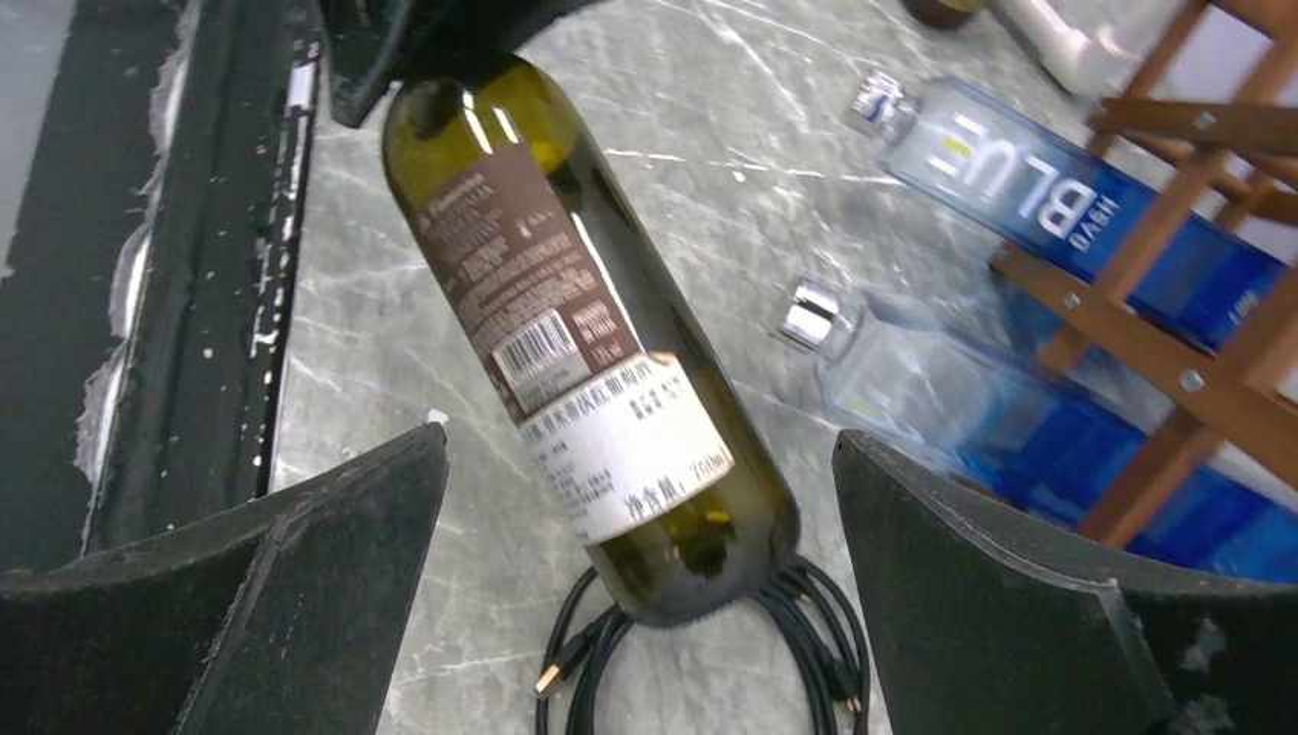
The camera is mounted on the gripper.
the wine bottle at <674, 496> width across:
68 mm.
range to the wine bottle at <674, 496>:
203 mm.
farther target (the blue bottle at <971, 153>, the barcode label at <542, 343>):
The blue bottle.
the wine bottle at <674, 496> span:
207 mm.
